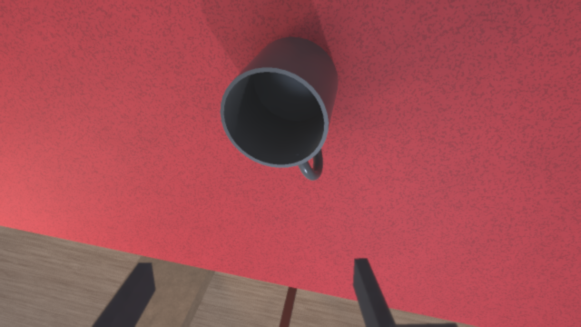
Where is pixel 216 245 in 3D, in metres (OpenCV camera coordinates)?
(-0.110, 0.122, 0.488)

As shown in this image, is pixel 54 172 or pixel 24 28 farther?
pixel 54 172

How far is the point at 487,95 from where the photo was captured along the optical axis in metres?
0.289

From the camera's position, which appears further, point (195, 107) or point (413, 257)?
point (413, 257)

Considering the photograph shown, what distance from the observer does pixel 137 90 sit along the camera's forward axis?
360 millimetres

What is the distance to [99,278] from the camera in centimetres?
240.5

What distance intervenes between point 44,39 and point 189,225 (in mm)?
279

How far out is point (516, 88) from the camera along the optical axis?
281 mm

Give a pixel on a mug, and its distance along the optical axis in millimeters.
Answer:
(282,105), 331 millimeters

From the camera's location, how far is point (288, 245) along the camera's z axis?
45.5 cm

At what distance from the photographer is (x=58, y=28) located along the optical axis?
33.7 cm

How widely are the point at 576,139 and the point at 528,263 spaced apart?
16.9 centimetres

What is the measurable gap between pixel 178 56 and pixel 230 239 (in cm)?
26.1

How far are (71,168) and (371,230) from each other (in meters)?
0.414

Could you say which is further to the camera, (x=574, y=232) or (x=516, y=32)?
(x=574, y=232)

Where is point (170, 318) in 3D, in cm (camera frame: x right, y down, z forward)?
(-61.3, 78.9, 167.6)

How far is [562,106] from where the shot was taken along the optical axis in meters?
0.282

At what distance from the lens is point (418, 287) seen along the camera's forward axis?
1.473 feet
